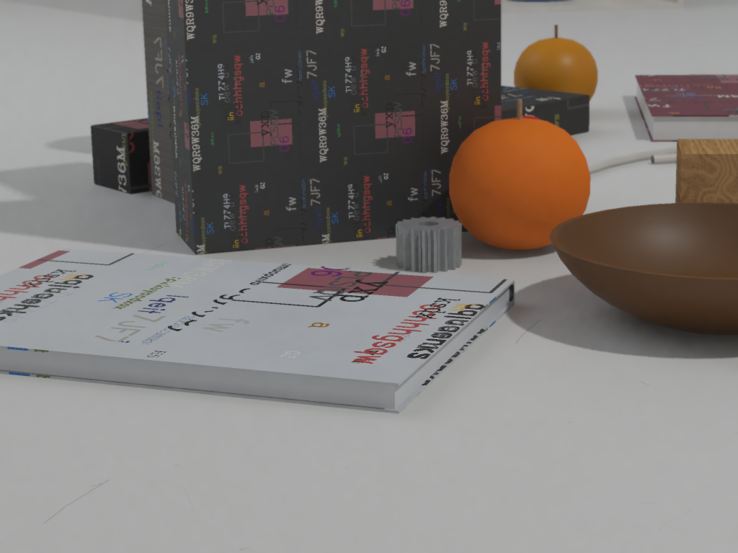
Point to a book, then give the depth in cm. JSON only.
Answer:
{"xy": [242, 326], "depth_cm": 67.3}

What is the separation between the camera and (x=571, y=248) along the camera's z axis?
736 millimetres

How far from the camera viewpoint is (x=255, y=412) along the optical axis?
603 mm

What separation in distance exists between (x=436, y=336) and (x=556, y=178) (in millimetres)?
185

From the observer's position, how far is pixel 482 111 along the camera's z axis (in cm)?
87.5

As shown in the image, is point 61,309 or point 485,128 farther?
point 485,128

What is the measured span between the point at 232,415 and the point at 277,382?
2.4 centimetres

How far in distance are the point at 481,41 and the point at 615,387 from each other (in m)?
0.296

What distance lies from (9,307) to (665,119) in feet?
1.923

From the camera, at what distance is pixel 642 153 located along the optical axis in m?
1.083

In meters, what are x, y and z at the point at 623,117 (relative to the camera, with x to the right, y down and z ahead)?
(0.196, -0.122, 1.265)

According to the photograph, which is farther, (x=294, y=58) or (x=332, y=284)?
(x=294, y=58)

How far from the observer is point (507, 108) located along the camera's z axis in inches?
44.81

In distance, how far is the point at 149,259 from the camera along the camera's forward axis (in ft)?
2.595

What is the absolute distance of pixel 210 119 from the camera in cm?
83.4

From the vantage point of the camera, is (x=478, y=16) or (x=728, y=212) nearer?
(x=728, y=212)

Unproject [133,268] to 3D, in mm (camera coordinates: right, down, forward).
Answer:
(-111, -4, 773)

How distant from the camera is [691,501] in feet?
1.679
